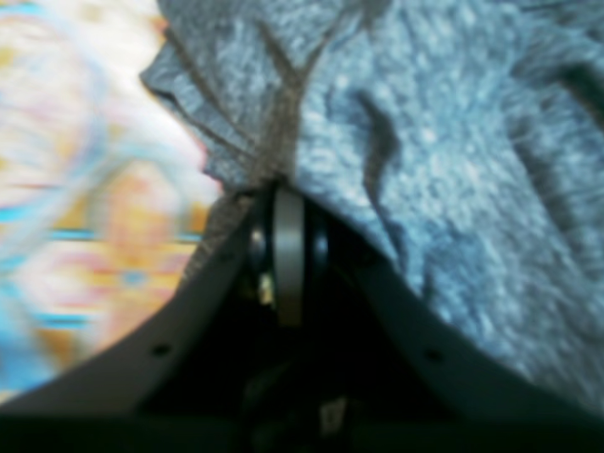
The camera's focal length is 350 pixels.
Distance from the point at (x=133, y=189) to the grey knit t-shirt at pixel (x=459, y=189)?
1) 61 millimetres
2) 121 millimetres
2) 121 millimetres
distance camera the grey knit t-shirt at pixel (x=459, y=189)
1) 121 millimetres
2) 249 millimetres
1) 121 millimetres
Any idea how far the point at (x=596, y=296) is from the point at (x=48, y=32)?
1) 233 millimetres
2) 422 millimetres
1) 233 millimetres
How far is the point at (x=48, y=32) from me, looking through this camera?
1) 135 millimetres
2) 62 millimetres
1) 135 millimetres
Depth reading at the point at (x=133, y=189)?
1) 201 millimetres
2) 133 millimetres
2) 133 millimetres
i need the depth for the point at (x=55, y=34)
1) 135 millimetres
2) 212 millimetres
1) 135 millimetres
